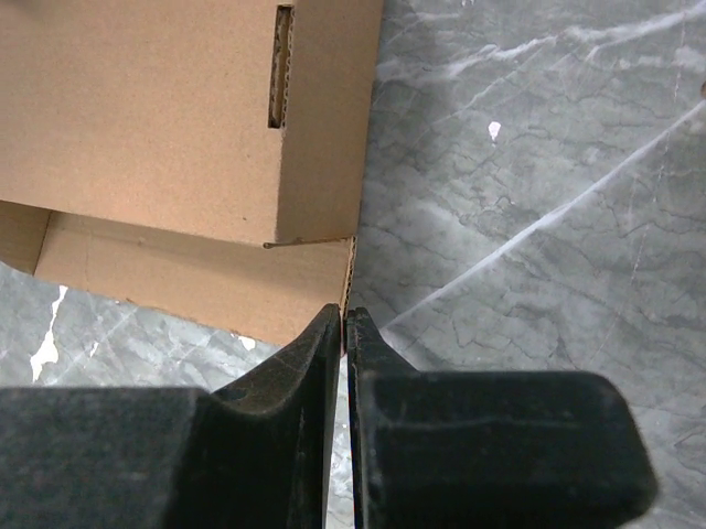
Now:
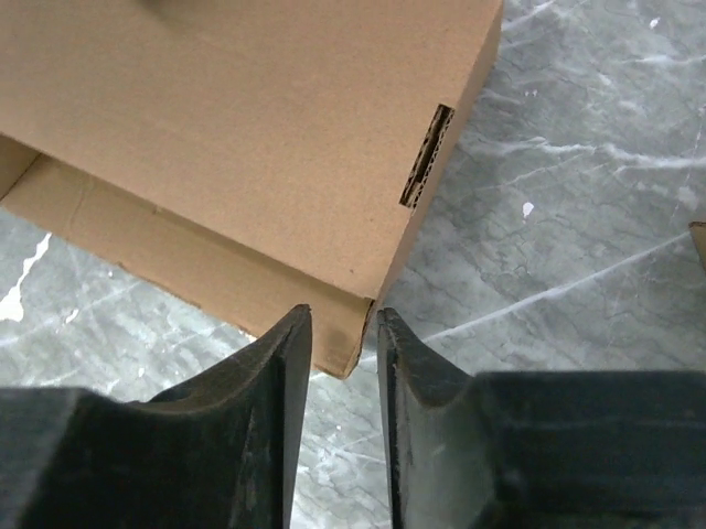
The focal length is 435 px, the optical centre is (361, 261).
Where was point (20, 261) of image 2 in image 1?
[49, 305]
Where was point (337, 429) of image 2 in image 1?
[343, 428]
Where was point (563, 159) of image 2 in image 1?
[521, 61]
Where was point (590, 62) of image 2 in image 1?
out of view
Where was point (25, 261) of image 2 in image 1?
[53, 304]
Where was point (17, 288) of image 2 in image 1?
[50, 331]
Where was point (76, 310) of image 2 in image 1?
[96, 343]
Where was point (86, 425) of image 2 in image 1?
on the gripper
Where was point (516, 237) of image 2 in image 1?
[489, 165]
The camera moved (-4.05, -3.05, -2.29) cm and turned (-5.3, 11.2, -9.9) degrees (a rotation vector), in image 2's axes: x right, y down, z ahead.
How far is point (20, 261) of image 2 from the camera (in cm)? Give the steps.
Same point in image 1: (49, 305)
Lens distortion: small
Without the rotation = (49, 305) rotated by (5.3, -11.2, 9.9) degrees = (-103, 196)
Shift in x = -103 - 20 = -123 px
Pixels from centre = -103 - 361 = -464 px
Depth = (focal length * move right - pixels from centre * move ahead) / shift = (435 * (-4.05) - (-464) * (-2.29)) / (-123) = (-1761.75 - 1062.56) / (-123) = -2824.31 / (-123) = 23.0 cm
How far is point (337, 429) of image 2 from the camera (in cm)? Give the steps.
Same point in image 1: (343, 428)
Lens distortion: small
Without the rotation = (343, 428) rotated by (5.3, -11.2, 9.9) degrees = (233, 375)
Shift in x = 233 - 337 = -104 px
Pixels from centre = 233 - 361 = -128 px
Depth = (focal length * move right - pixels from centre * move ahead) / shift = (435 * (-4.05) - (-128) * (-2.29)) / (-104) = (-1761.75 - 293.12) / (-104) = -2054.87 / (-104) = 19.8 cm
